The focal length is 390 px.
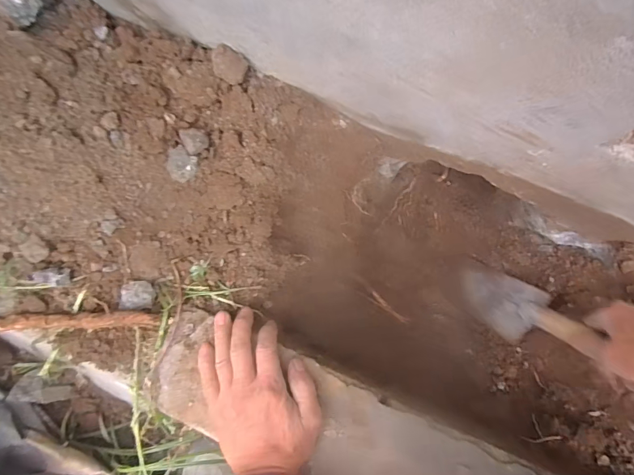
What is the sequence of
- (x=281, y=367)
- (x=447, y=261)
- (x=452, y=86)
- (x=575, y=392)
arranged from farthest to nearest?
(x=447, y=261)
(x=575, y=392)
(x=281, y=367)
(x=452, y=86)

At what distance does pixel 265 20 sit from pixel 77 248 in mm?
322

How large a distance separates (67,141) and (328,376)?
35.7 centimetres

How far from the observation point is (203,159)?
1.444ft

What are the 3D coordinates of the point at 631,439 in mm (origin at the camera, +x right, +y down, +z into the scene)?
(364, 233, 442)

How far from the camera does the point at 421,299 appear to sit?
2.017 feet

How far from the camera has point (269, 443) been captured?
1.199 ft

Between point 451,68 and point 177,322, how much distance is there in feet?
1.201

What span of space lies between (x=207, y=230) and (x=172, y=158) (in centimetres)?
8.7

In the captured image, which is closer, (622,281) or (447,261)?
(622,281)

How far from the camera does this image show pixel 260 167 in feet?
1.424

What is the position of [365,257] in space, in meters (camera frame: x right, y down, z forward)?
(0.077, 0.032, 0.608)

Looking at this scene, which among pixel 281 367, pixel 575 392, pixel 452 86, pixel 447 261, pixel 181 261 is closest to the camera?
pixel 452 86

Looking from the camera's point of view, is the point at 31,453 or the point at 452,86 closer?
the point at 452,86

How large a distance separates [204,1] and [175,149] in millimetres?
155

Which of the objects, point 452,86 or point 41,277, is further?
point 41,277

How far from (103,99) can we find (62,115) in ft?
0.144

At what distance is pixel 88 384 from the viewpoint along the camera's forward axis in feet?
1.747

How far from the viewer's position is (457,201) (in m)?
0.681

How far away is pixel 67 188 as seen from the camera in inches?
16.27

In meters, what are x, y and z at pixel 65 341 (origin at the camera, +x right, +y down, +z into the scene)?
(-0.287, 0.118, 0.457)

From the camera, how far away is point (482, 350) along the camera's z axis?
558 millimetres

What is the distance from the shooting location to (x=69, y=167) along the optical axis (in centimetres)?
40.0
